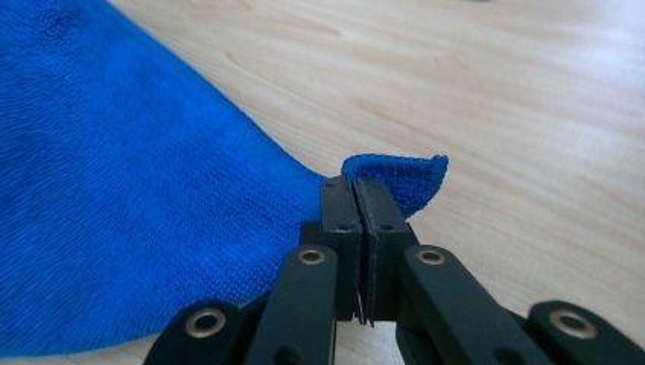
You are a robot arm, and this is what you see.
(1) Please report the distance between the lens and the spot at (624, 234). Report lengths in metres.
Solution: 0.142 m.
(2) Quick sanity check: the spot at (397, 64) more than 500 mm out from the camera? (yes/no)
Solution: No.
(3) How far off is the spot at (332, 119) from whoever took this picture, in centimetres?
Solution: 18.0 cm.
